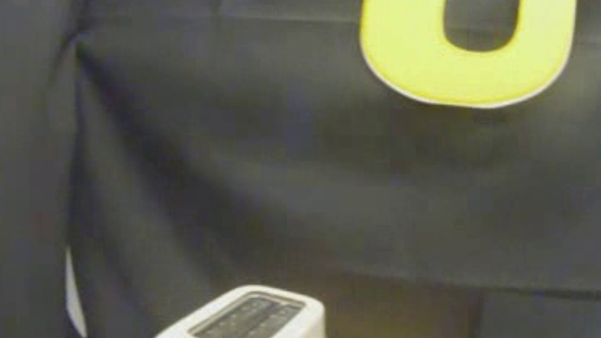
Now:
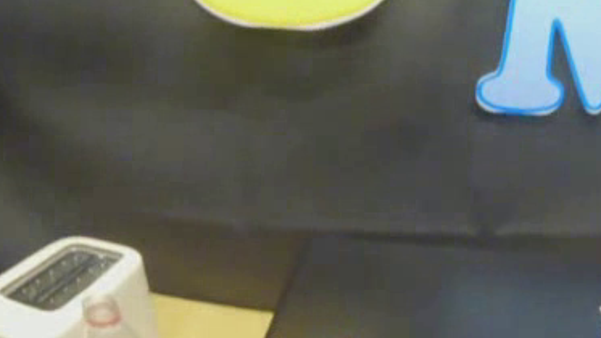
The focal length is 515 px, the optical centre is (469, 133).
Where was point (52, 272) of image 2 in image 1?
[234, 316]
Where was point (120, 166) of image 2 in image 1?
[293, 221]
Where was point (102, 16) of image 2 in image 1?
[280, 84]
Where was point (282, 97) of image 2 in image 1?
[459, 166]
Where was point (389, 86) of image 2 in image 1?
[556, 157]
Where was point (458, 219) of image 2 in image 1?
out of view
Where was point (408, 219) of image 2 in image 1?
[566, 277]
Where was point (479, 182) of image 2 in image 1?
out of view
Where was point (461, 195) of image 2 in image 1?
out of view
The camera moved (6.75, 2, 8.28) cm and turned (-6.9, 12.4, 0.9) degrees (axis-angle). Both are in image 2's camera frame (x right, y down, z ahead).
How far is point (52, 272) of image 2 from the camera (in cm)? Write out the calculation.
In image 1: (234, 316)
Lens distortion: too large to triangulate
Depth ≈ 40.8 cm
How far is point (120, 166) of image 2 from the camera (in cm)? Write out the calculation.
In image 1: (293, 221)
Lens distortion: too large to triangulate
Depth ≈ 61.1 cm
